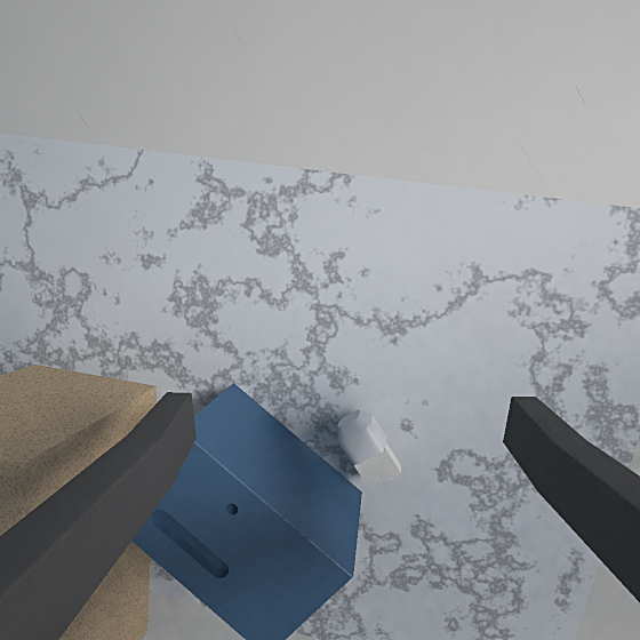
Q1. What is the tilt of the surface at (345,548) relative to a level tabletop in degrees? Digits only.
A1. 90

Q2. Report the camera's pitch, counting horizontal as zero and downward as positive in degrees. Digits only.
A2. 76

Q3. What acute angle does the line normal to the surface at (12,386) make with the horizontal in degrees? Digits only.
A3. 0

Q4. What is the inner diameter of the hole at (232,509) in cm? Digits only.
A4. 0.5

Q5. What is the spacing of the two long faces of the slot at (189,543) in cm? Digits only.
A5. 1.0

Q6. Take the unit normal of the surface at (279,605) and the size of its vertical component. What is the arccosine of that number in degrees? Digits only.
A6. 0

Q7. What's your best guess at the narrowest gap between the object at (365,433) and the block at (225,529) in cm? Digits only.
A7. 1.3

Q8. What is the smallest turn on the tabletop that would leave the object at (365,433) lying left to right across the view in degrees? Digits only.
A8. 57

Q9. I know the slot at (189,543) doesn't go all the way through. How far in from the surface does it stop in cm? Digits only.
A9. 0.4

